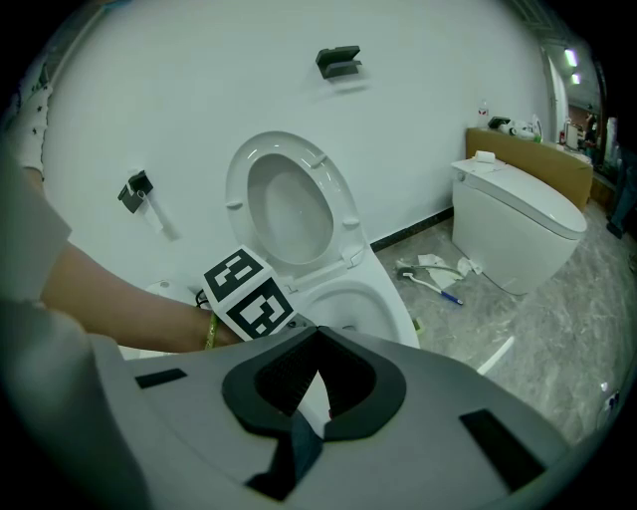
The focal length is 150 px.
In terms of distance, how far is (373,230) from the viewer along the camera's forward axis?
0.914 meters

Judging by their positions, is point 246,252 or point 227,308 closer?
point 227,308

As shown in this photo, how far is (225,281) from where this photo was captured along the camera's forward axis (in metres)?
0.128

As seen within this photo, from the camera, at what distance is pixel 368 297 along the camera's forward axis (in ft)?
1.517

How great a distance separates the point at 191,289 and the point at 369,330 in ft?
3.950

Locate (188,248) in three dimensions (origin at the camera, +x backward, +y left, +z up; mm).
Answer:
(-747, 770, 38)

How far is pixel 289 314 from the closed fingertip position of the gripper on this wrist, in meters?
0.054

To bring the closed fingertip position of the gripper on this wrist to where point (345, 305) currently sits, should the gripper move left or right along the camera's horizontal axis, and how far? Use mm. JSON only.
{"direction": "right", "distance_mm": 117}

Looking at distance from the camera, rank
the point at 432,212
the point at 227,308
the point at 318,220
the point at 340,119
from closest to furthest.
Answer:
the point at 227,308, the point at 318,220, the point at 340,119, the point at 432,212

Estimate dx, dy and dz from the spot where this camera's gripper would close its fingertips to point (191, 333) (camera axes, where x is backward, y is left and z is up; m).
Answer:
(-0.017, 0.128, -0.032)

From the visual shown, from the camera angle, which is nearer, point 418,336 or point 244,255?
point 244,255

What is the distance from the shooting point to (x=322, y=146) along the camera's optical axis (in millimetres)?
599

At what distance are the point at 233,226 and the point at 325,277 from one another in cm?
31.7

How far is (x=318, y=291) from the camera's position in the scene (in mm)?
478

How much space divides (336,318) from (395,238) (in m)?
0.721

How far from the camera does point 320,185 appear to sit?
368 mm

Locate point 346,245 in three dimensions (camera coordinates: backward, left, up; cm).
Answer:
(-45.7, -9.4, 2.8)

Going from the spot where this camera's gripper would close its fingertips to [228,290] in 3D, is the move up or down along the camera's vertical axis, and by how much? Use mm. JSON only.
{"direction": "up", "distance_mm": 22}

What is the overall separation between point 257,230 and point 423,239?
1.055 m

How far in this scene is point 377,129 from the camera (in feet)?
1.891

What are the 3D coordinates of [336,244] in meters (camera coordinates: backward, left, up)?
(-0.440, -0.060, 0.030)

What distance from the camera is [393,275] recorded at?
0.826 m

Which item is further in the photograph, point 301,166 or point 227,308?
point 301,166

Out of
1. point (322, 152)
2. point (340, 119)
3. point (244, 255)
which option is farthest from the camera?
point (340, 119)

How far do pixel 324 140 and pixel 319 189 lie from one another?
0.405 m

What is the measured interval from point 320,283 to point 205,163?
73.0 centimetres

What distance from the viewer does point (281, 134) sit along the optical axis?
1.057ft
